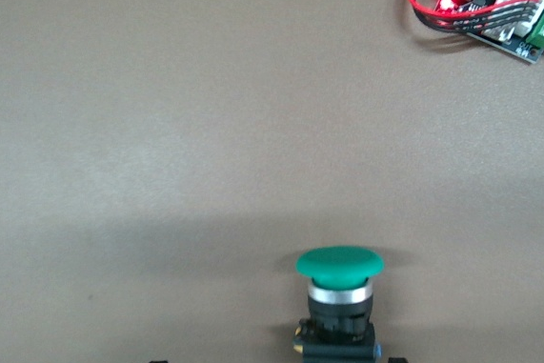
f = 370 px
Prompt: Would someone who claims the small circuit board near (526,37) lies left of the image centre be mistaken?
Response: Yes

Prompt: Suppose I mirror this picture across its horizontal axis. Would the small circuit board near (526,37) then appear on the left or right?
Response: Right

